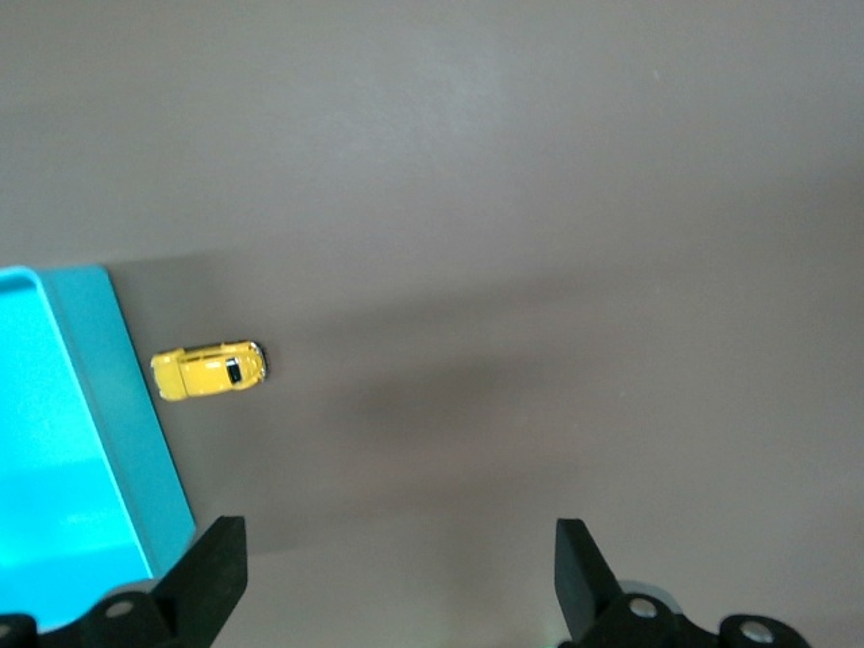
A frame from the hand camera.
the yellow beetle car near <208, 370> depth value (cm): 49.3
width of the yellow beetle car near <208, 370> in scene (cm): 4.5
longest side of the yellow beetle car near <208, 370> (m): 0.106
